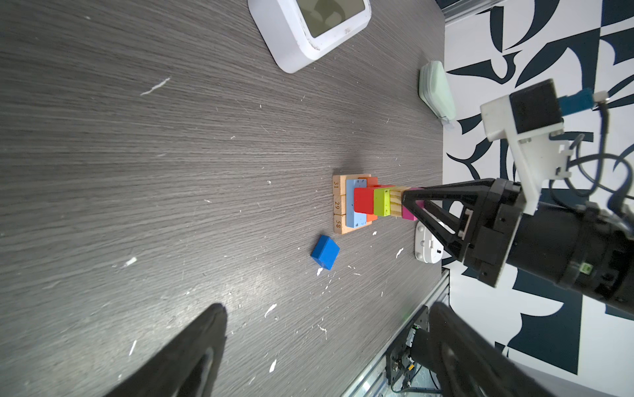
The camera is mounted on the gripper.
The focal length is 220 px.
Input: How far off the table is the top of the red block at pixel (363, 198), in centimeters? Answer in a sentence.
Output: Its top is 5.2 cm up.
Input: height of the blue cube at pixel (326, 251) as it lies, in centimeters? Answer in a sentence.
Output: It's 1.5 cm tall.
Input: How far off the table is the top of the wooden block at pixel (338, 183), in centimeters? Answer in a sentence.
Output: It reaches 1.5 cm.
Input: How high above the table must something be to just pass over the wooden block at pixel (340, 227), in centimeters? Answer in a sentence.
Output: Its top is 1.6 cm up.
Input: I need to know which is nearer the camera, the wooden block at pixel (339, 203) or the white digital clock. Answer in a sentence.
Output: I'd say the white digital clock.
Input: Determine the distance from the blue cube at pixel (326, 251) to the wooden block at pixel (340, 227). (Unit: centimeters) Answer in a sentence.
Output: My estimate is 3.9 cm.
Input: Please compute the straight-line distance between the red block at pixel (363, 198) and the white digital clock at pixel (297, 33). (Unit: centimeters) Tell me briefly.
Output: ~18.0 cm
